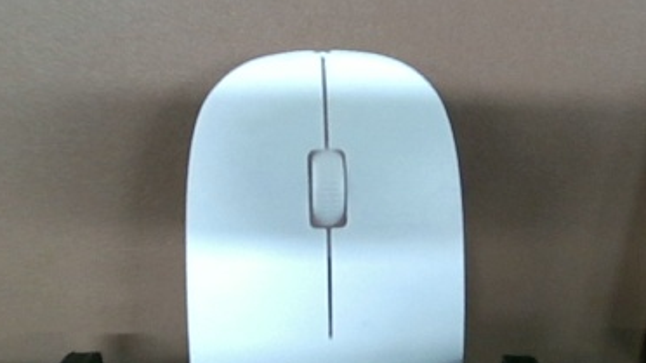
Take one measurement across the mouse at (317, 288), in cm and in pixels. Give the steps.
Actual span ≈ 5.9 cm
Edges: (186, 288), (464, 288)
Span in pixels = 464 - 186 = 278 px
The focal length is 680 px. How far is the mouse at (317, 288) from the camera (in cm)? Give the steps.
Distance = focal length × actual span / span in pixels = 680 × 5.9 / 278 = 14.4 cm
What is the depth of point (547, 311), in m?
0.169
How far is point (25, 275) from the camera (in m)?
0.154
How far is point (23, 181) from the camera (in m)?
0.150
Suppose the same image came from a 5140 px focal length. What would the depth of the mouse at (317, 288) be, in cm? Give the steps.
Distance = focal length × actual span / span in pixels = 5140 × 5.9 / 278 = 109.1 cm
